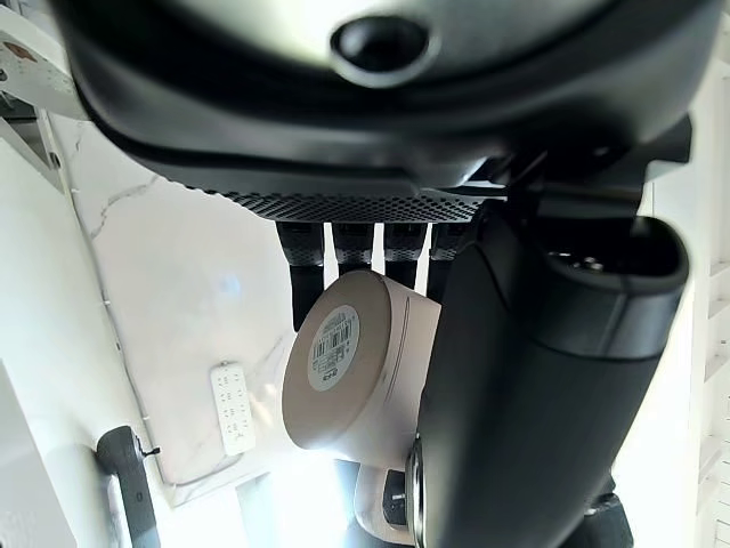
### Given pixel x=171, y=194 and pixel x=478, y=518, return the one closer to the camera. Answer in JSON.
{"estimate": "pixel x=478, y=518"}

### What's the z-distance of pixel x=64, y=518 from the camera? (Unit: meters) Roughly is fine. Answer in JSON.
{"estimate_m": 0.26}

### Depth-wise, how much farther is pixel x=362, y=482 than pixel x=443, y=333? (Unit: meters) Roughly is fine. Answer in JSON.
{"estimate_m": 0.04}

### Let me check the distance from pixel x=443, y=333 to pixel x=171, y=194. (Unit: meters) Roughly is fine. Answer in JSON.
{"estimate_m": 0.78}

### What distance separates pixel x=453, y=191 from the camera? (Unit: meters) Roughly is fine. Answer in JSON.
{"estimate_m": 0.08}

### Not the pixel distance, the real one: how far is pixel x=256, y=454 from pixel x=478, y=518? (Unit: meters) Roughly is fine. Answer in JSON.
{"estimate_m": 0.92}

### How far back from the lens is pixel x=256, y=454? (Unit: meters) Roughly is fine. Answer in JSON.
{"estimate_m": 0.85}

